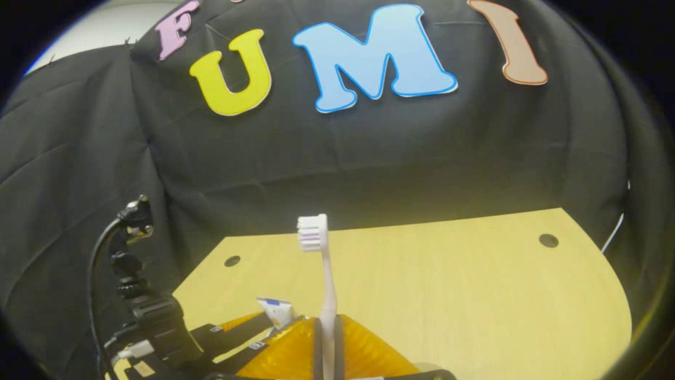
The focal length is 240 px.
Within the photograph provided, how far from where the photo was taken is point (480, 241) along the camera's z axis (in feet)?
1.51

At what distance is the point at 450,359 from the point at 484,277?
0.20 metres

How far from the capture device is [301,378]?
6.5cm

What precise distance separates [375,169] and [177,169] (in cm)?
78.7

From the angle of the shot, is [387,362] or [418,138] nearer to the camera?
[387,362]

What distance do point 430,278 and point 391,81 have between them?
498 millimetres

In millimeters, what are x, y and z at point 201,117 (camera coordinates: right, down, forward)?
(-472, -313, 698)

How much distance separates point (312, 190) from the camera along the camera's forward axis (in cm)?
70.5

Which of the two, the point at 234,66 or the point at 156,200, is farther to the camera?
the point at 156,200

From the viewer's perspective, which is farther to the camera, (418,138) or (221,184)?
(221,184)

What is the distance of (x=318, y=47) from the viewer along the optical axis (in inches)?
20.21

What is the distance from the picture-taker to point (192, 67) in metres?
0.62

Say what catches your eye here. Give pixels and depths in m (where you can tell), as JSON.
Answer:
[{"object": "toothpaste", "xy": [275, 311]}, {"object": "toothbrush", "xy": [331, 300], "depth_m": 0.136}, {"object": "desktop", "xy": [479, 316], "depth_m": 0.272}]

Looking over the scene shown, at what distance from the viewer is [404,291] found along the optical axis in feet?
1.25

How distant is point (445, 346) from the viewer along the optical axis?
0.782 feet

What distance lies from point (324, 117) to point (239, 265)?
1.689 ft

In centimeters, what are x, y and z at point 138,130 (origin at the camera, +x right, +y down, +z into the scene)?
(-86.4, -34.5, 73.0)

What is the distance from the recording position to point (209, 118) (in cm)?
69.4
